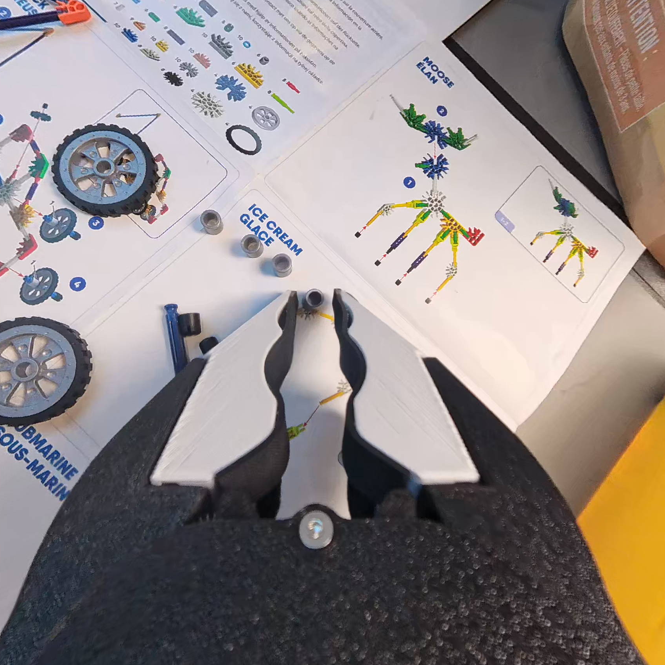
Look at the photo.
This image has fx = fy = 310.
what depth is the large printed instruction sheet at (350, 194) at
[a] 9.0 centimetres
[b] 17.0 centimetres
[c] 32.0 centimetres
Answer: b
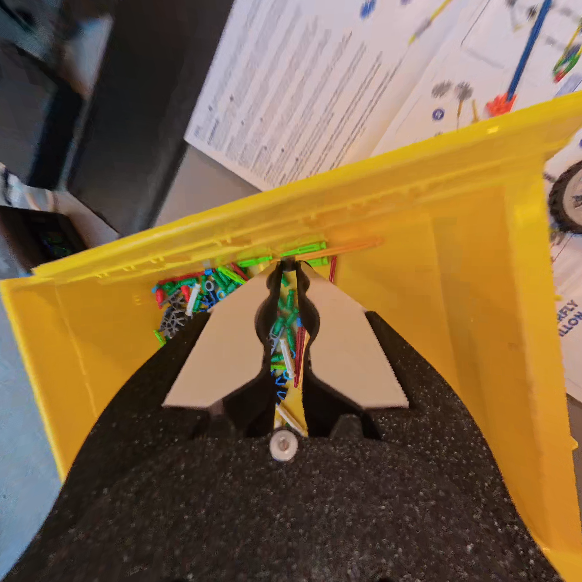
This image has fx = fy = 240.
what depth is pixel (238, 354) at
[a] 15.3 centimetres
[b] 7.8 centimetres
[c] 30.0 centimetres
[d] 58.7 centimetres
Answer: b
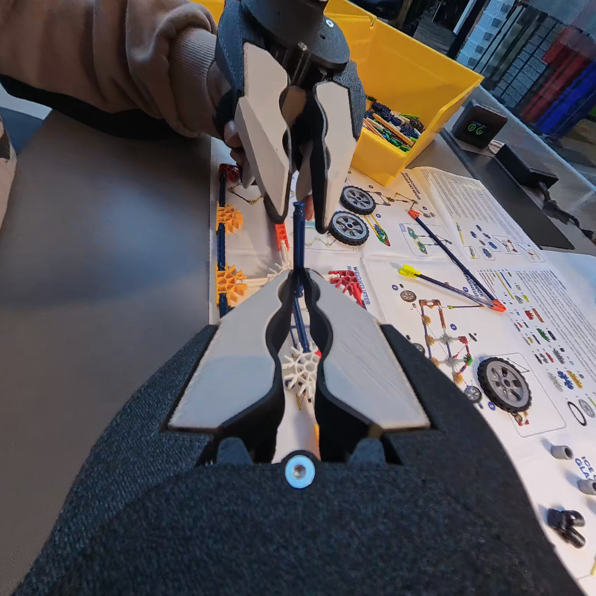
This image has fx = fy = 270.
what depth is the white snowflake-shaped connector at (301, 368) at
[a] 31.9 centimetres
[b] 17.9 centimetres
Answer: b
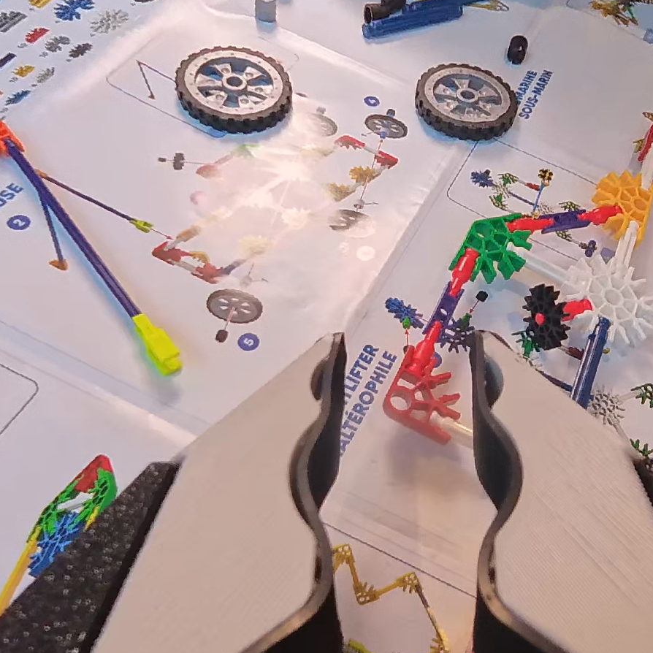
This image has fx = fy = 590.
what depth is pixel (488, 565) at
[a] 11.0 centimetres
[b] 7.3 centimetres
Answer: b
